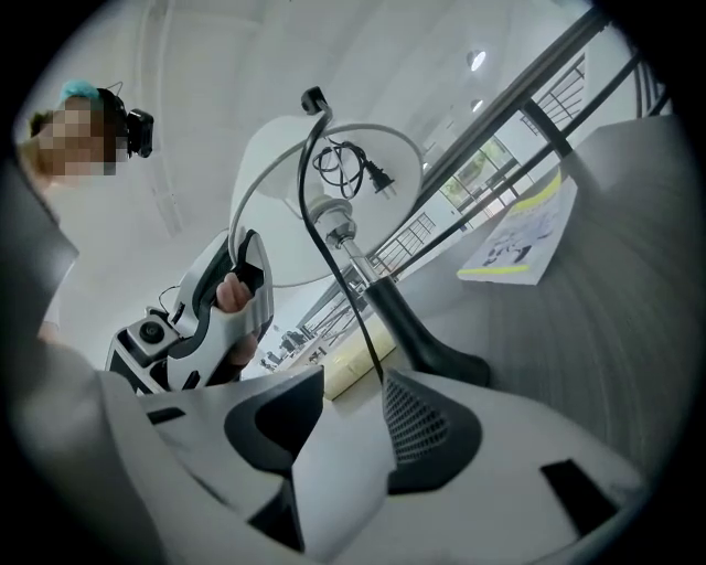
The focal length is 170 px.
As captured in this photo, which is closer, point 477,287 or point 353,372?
point 477,287

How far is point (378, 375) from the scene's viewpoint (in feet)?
0.879

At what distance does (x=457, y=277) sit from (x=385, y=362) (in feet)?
0.814

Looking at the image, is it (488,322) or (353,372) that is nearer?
(488,322)

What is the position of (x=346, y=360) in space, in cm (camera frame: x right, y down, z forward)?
(-1.6, 17.0, 34.2)

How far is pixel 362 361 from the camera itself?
12.81 inches

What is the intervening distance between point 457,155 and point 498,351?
2.103ft

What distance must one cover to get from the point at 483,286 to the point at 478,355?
139 millimetres

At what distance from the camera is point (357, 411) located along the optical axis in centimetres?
23.8

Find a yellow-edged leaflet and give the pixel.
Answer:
(519, 248)

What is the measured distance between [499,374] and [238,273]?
24.9 cm

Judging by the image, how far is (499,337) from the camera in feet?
0.497

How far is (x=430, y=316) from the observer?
322 millimetres

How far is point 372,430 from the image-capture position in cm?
18.0

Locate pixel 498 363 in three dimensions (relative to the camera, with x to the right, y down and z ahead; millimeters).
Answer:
(147, 84, 129)

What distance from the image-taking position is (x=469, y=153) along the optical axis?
426 millimetres

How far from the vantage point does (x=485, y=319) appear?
7.46 inches
